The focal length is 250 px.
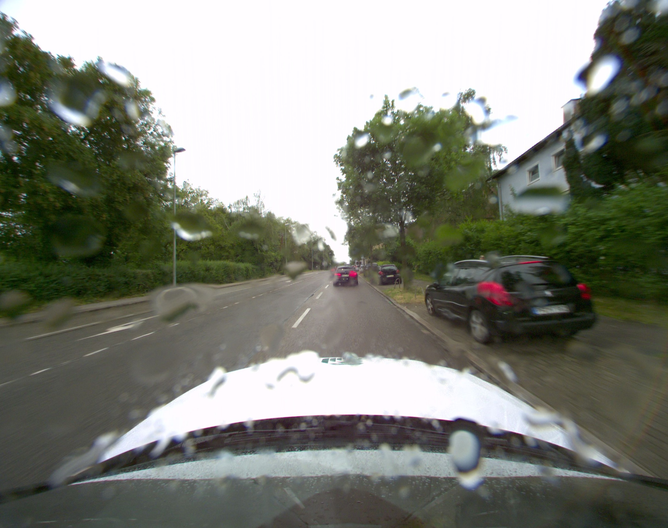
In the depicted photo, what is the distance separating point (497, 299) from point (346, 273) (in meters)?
13.9

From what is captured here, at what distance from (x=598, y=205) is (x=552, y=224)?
4.17ft

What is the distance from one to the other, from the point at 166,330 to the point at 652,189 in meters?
11.9

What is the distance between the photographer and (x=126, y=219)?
1402cm

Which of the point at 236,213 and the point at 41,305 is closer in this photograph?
the point at 41,305

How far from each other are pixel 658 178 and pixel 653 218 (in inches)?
49.6

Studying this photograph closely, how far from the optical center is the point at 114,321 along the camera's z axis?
8054mm

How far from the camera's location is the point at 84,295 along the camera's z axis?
13.1m

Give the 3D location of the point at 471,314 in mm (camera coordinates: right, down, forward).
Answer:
(2572, 983, 4828)

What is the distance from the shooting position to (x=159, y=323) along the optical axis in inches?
284

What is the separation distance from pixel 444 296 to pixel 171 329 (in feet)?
22.1

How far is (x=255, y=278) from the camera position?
36.4 meters

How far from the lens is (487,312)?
420 cm

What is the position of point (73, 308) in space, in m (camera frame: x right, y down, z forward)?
(-12.29, 2.12, 11.60)

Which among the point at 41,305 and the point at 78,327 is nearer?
the point at 78,327

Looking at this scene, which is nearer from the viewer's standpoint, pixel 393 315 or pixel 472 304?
pixel 472 304

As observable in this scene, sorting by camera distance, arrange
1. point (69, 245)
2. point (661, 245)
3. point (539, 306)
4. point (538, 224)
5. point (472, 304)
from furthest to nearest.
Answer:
point (69, 245) > point (538, 224) > point (661, 245) > point (472, 304) > point (539, 306)

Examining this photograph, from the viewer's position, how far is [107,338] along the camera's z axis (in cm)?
567

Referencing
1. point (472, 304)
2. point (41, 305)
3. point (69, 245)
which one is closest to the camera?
point (472, 304)

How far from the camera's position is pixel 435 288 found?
6.53 m

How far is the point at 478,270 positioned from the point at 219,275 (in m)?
26.2

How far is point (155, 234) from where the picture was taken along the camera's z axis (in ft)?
61.1

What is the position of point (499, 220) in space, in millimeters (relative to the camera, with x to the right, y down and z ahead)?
(7347, -1878, 11410)
